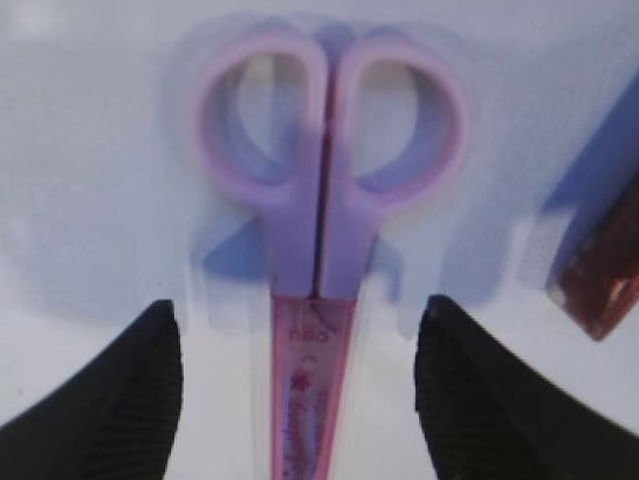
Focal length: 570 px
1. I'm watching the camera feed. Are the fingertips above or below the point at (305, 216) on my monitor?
below
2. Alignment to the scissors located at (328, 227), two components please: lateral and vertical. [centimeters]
right by 0.7 centimeters, up by 1.9 centimeters
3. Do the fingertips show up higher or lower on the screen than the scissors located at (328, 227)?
lower
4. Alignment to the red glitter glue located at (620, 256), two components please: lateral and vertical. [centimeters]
right by 6.1 centimeters, up by 1.7 centimeters
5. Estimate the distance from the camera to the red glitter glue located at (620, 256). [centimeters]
10.9 centimeters
